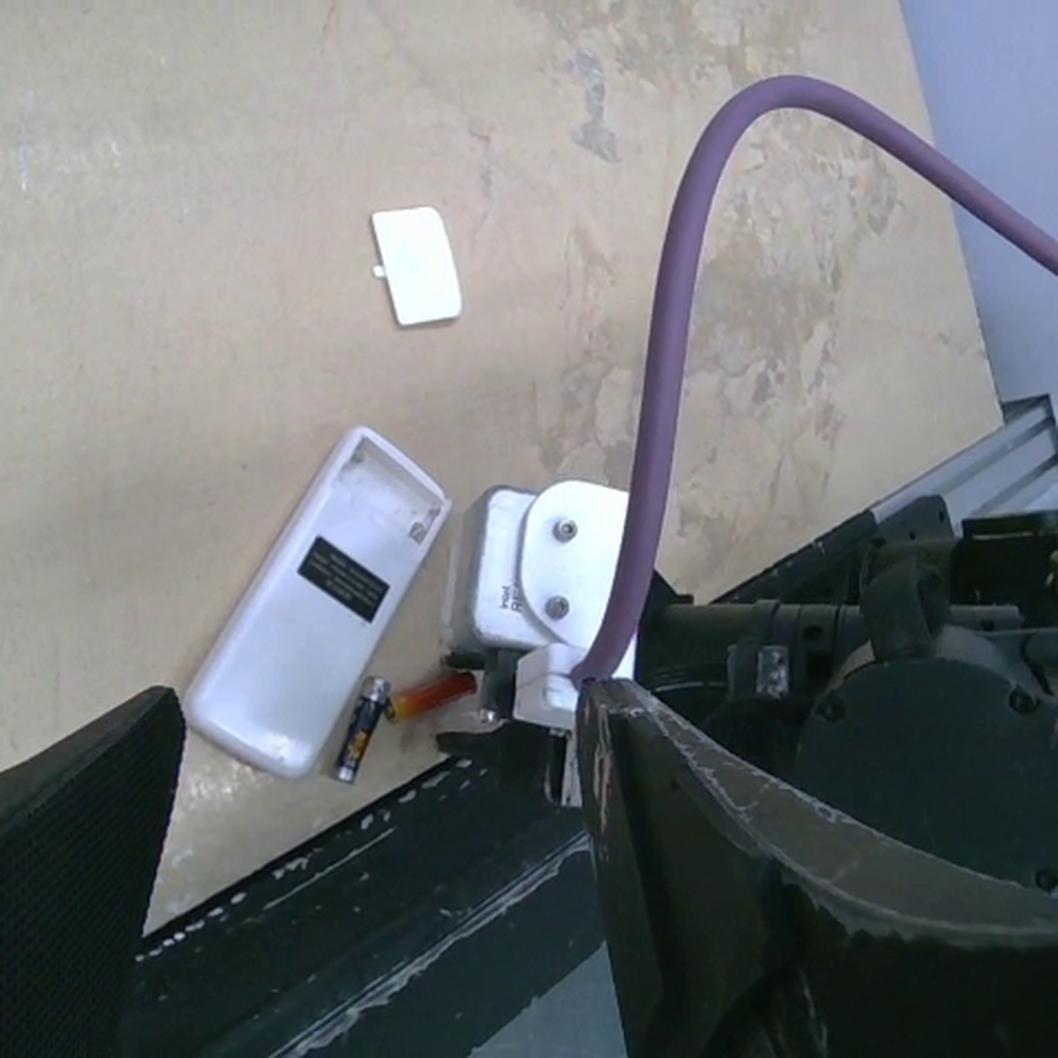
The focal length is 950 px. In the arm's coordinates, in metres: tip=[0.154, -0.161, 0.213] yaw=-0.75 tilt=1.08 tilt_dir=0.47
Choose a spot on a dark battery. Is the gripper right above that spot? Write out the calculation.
Dark battery: pixel (371, 704)
Going straight down, the gripper lands at: (82, 677)
Error right in the image: about 0.109 m
Error up in the image: about -0.011 m
Image right, in the arm's axes = (cos(yaw), sin(yaw)) = (cos(-0.75), sin(-0.75)) = (0.732, -0.682)
Image up, in the arm's axes = (-sin(yaw), cos(yaw)) = (0.682, 0.732)
Move = error right * image right + error up * image up = 0.109 * (0.732, -0.682) + (-0.011) * (0.682, 0.732) = (0.072, -0.082) m
New position = tip + move = (0.154, -0.161) + (0.072, -0.082) = (0.226, -0.243) m
Length of the move = sqrt(0.072^2 + (-0.082)^2) = 0.109 m
Lined up (within 0.02 m)? 0.109 >= 0.02, so no
